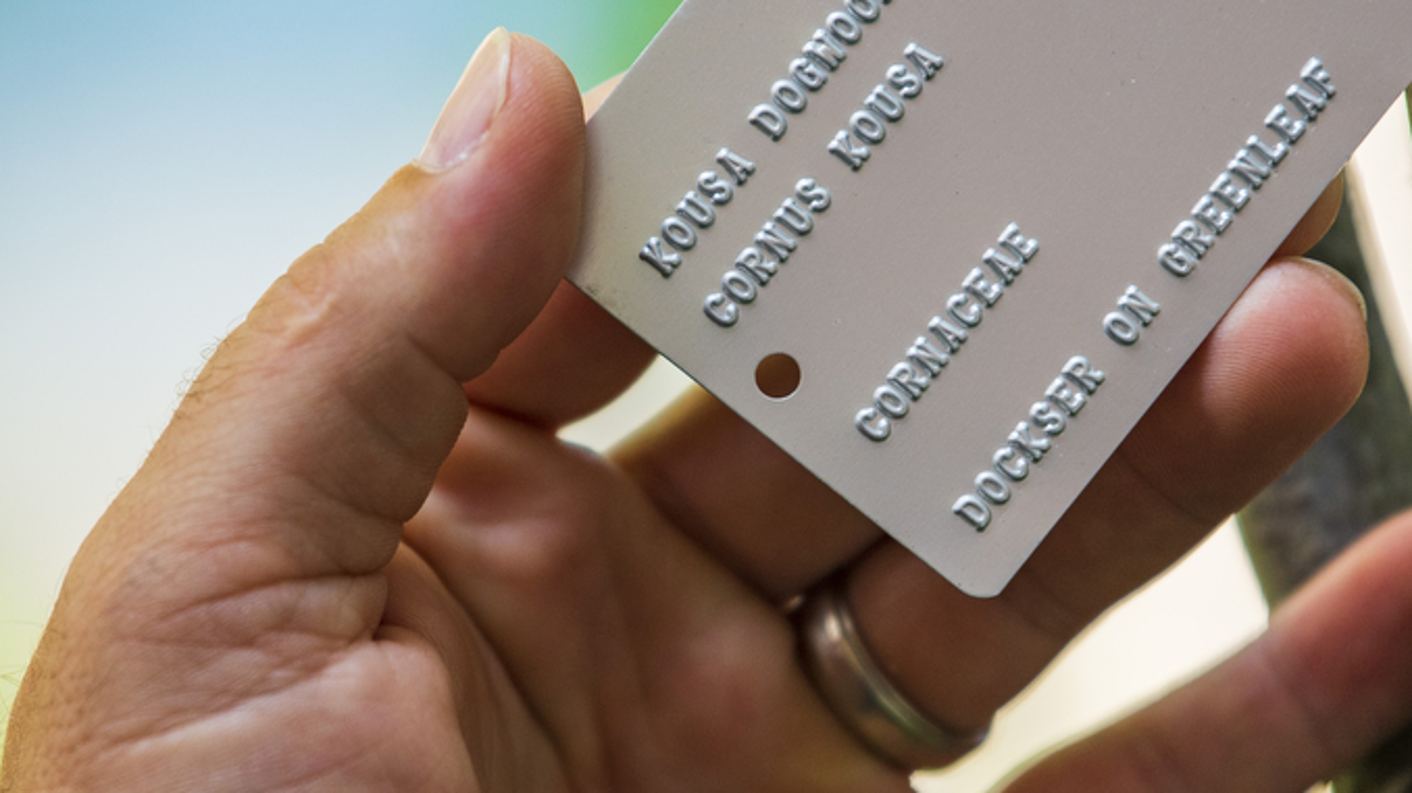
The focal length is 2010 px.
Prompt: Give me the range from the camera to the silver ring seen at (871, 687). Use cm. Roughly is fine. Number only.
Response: 18

